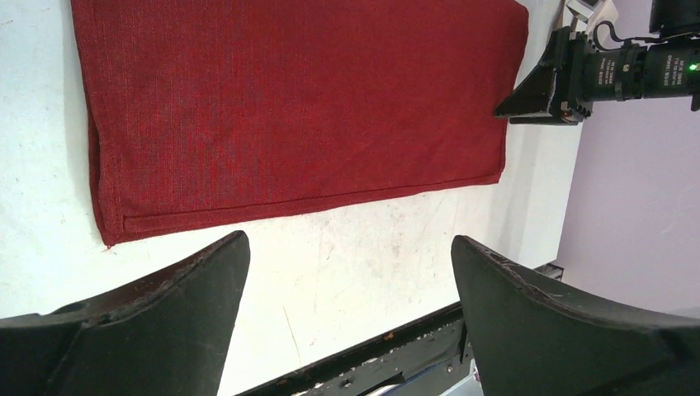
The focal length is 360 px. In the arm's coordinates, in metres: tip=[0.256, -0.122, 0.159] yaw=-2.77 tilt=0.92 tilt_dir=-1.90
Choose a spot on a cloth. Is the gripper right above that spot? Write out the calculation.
Cloth: pixel (281, 107)
Going straight down, the gripper lands at: (218, 189)
Error right in the image ≈ 0.053 m
Error up in the image ≈ 0.060 m
Image right, in the arm's axes = (cos(yaw), sin(yaw)) = (cos(-2.77), sin(-2.77)) = (-0.932, -0.363)
Image up, in the arm's axes = (-sin(yaw), cos(yaw)) = (0.363, -0.932)
Move = error right * image right + error up * image up = 0.053 * (-0.932, -0.363) + 0.060 * (0.363, -0.932) = (-0.028, -0.075) m
Target = tip + move = (0.256, -0.122) + (-0.028, -0.075) = (0.228, -0.197) m
Distance to move = sqrt((-0.028)^2 + (-0.075)^2) = 0.080 m
Lined up (within 0.02 m)? 0.080 >= 0.02, so no
